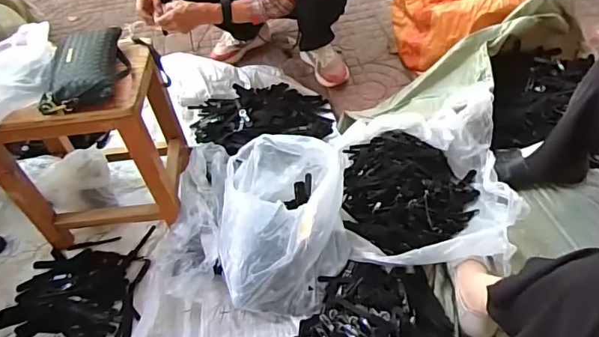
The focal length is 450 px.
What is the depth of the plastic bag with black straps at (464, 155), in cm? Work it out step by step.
Endpoints: (484, 82), (484, 262)
Physical size ~ 38.2 cm
Apparent size = 262 - 82 = 180 px
Depth = focal length * physical size / apparent size = 450 * 38.2 / 180 = 95.5 cm
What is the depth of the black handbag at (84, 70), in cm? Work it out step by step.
Endpoints: (50, 68), (130, 68)
Physical size ~ 14.0 cm
Apparent size = 130 - 50 = 80 px
Depth = focal length * physical size / apparent size = 450 * 14.0 / 80 = 78.8 cm
